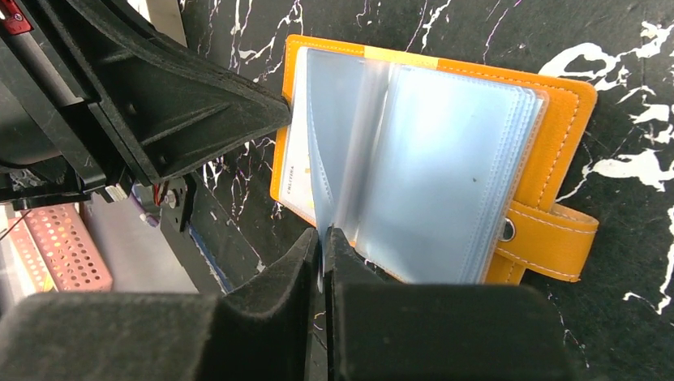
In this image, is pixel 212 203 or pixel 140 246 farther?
pixel 140 246

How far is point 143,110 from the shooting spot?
0.172m

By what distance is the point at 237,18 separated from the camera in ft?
0.806

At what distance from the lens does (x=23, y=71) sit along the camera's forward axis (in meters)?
0.133

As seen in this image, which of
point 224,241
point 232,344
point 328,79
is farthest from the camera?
point 224,241

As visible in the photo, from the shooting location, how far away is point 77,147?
15.2 centimetres

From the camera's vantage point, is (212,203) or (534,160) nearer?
(534,160)

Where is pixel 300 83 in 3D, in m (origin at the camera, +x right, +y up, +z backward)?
(-0.020, 0.060, -0.197)

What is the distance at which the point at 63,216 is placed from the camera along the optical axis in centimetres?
68.1

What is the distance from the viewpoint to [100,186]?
0.161 m

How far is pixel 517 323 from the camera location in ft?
0.102

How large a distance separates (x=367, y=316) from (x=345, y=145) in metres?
0.145

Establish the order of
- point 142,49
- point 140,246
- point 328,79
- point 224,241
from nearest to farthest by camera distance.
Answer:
point 142,49
point 328,79
point 224,241
point 140,246

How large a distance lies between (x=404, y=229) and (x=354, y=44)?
0.296ft

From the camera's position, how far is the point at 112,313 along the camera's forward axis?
0.032 m

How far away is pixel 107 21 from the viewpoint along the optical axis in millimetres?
143

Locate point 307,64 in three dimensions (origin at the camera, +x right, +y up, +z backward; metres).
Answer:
(-0.016, 0.068, -0.190)

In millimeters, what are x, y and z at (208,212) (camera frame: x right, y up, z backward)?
(-122, -21, -332)

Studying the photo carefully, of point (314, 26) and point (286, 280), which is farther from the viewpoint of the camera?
point (314, 26)

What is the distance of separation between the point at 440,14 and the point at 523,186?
0.260 feet

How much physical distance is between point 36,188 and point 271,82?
0.230 m

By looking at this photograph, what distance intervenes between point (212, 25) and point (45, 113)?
160 millimetres

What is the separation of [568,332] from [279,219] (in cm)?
17.7
